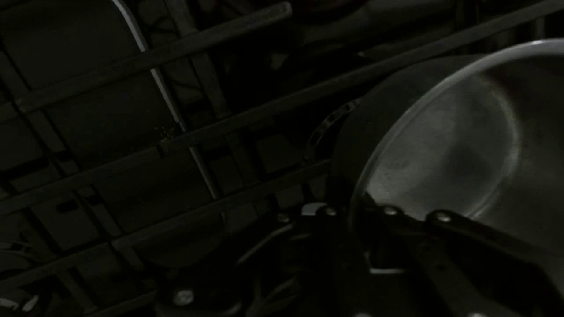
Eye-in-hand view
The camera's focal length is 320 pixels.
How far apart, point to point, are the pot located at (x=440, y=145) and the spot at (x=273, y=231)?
15.3 centimetres

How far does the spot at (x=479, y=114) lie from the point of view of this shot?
20.4 centimetres

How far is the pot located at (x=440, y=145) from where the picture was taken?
21.5 centimetres

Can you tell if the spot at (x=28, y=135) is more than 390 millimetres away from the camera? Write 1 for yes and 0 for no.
0

